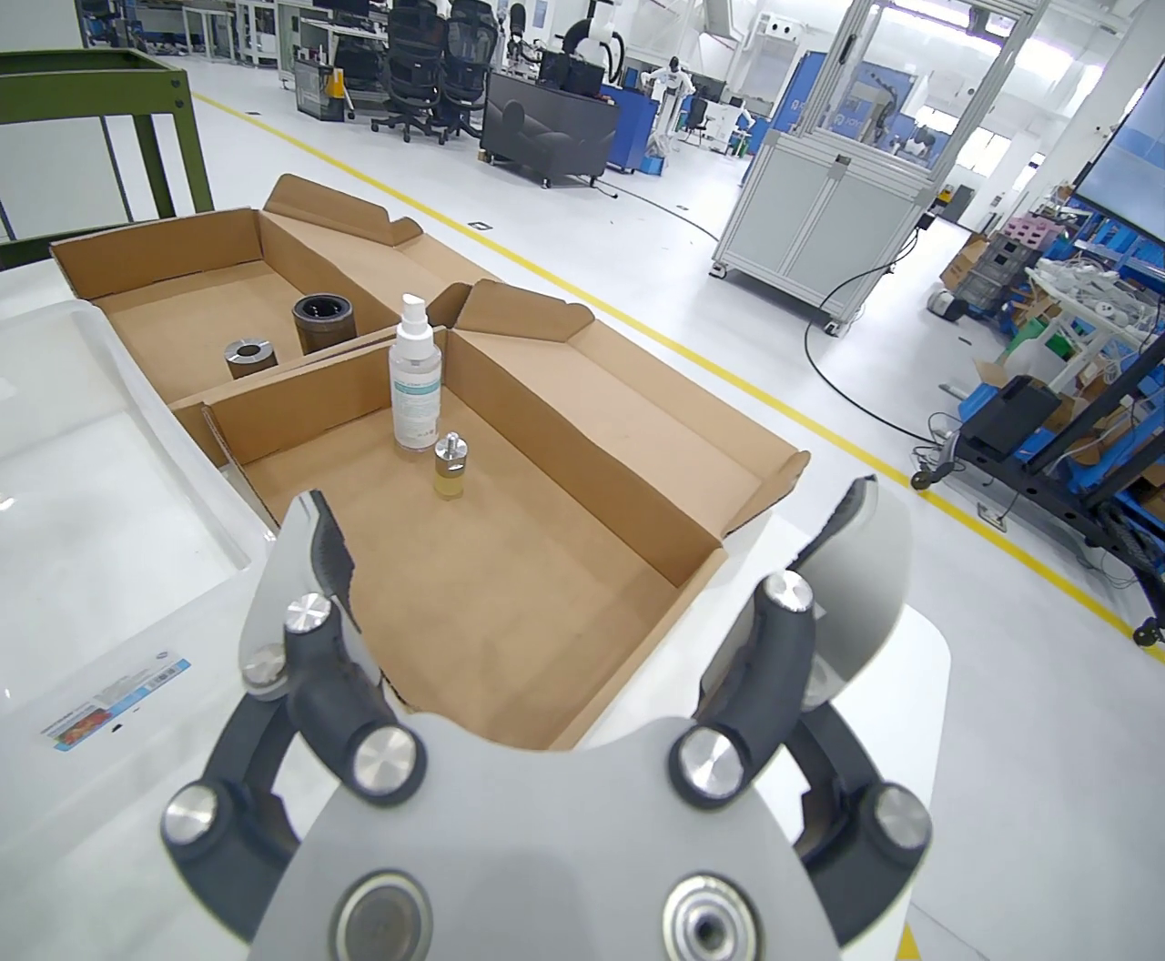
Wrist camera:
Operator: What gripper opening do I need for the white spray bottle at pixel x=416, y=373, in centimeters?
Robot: Around 3.9 cm.
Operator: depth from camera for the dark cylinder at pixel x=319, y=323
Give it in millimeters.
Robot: Around 380 mm.
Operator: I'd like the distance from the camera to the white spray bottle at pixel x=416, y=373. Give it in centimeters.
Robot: Around 33.2 cm.
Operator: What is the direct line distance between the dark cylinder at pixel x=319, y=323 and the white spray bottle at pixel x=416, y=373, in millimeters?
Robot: Around 127 mm.
